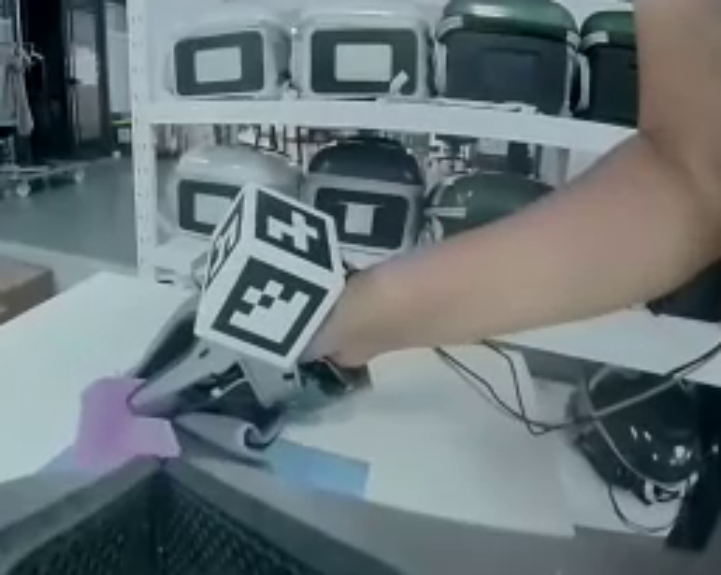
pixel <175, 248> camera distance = 39.7 inches
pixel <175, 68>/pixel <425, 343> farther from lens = pixel <175, 68>
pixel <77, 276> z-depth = 70.8 inches
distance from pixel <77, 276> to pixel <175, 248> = 48.2 inches
